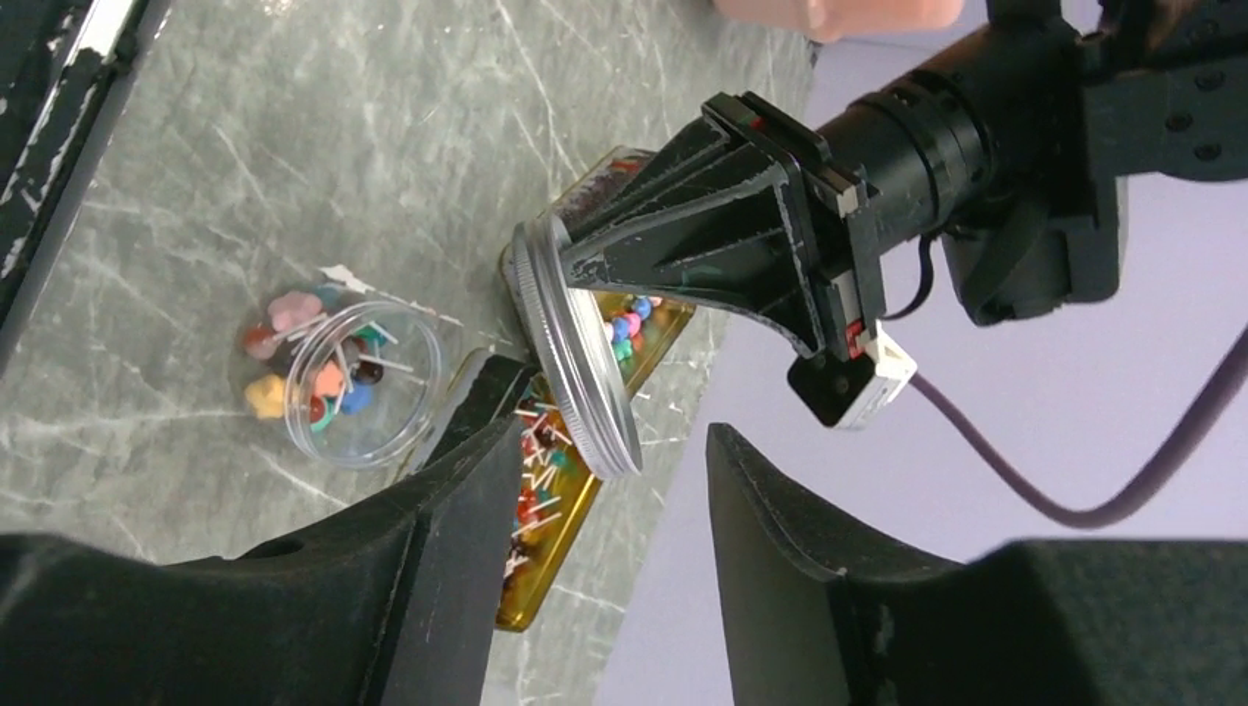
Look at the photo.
1. How wide do my fingers need to spread to hold the jar at x=356, y=378? Round it.
9 cm.
2. Where along the depth axis is the jar at x=356, y=378, counting from the camera? Round it.
34 cm.
3. Give an estimate of the distance between the lid at x=561, y=312 and the jar at x=356, y=378. Round it.
18 cm.
4. Depth reading at the lid at x=561, y=312? Round it.
21 cm.
